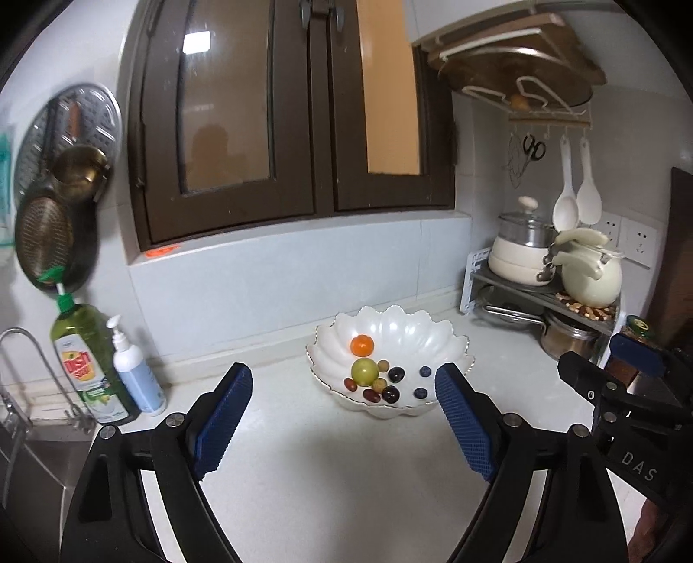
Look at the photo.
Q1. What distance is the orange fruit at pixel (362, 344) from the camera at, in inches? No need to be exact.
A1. 20 inches.

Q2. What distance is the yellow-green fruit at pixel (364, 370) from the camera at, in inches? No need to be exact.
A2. 17 inches.

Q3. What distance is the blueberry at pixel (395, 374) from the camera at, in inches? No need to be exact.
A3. 17 inches.

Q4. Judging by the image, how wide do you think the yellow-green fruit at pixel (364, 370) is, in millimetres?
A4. 46 millimetres.

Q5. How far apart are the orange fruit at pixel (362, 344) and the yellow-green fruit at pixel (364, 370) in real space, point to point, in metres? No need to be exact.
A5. 0.09 metres.

